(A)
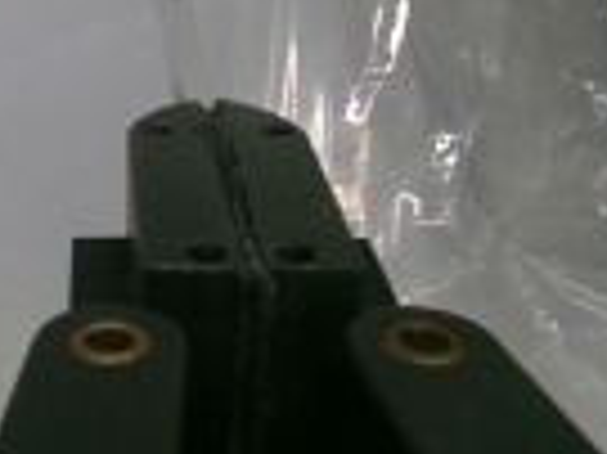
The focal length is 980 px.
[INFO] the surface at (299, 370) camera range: 8.5 centimetres.
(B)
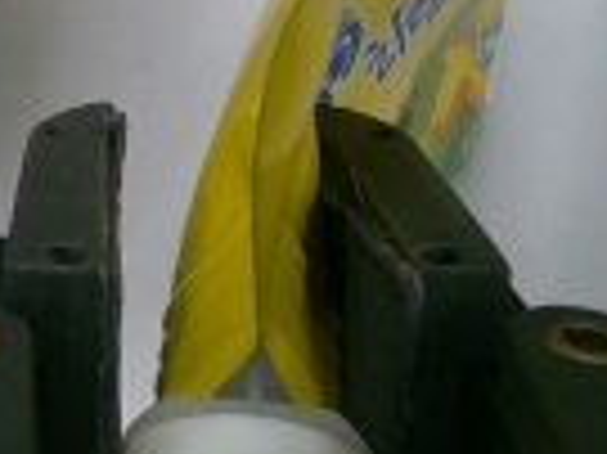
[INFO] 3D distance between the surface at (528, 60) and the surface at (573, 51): 1.3 centimetres.
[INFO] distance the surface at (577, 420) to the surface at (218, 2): 25.1 centimetres.
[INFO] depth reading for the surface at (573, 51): 30.0 centimetres.
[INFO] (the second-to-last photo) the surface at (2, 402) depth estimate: 14.7 centimetres.
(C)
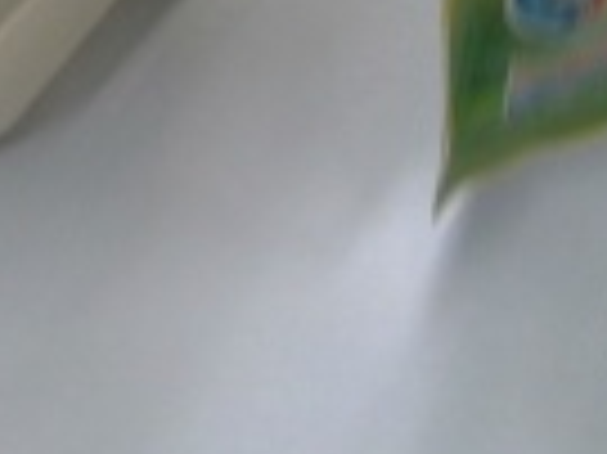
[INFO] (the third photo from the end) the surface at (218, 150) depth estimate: 11.1 centimetres.
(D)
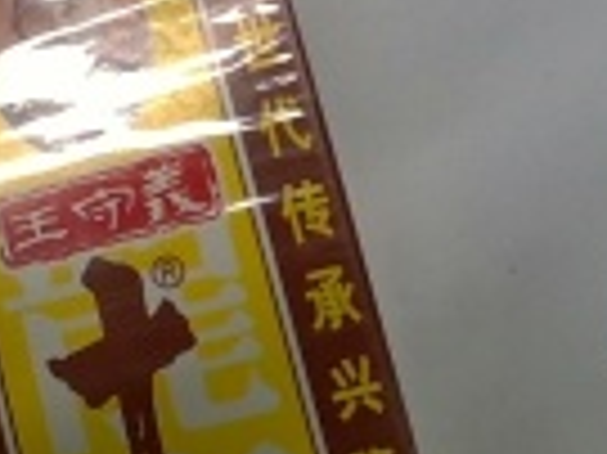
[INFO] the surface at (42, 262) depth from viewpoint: 11.5 centimetres.
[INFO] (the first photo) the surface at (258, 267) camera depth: 8.6 centimetres.
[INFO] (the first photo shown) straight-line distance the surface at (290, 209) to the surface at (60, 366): 3.1 centimetres.
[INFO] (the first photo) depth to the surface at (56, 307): 15.6 centimetres.
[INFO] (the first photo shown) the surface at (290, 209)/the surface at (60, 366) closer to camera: The surface at (60, 366).
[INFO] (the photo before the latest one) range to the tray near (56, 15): 29.1 centimetres.
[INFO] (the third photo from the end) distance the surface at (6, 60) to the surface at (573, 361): 25.3 centimetres.
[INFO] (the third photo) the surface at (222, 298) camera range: 28.1 centimetres.
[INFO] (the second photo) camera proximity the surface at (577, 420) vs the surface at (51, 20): The surface at (577, 420).
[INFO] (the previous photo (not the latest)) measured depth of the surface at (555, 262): 28.7 centimetres.
